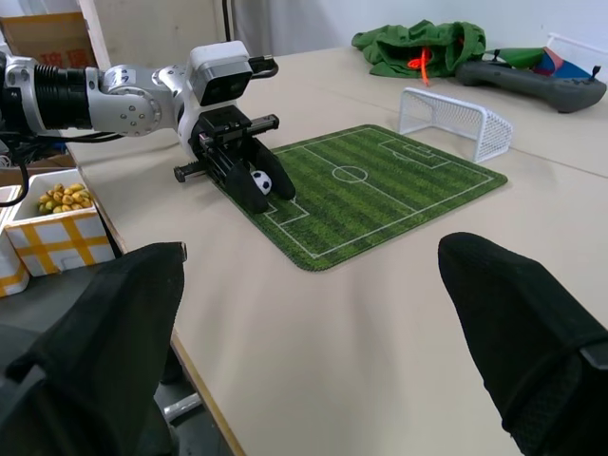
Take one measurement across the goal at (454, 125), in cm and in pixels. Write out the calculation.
Real span ≈ 12.9 cm
Endpoints: (400, 104), (509, 146)
Span in pixels = sqrt((509 - 400)^2 + (146 - 104)^2) = 117 px
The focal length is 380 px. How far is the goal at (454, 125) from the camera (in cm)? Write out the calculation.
Depth = focal length * real span / span in pixels = 380 * 12.9 / 117 = 41.9 cm
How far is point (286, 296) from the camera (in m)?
0.234
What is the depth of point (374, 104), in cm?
56.8
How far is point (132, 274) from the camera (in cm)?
7.3
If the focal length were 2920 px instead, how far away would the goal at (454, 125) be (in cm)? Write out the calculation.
Depth = focal length * real span / span in pixels = 2920 * 12.9 / 117 = 321.9 cm
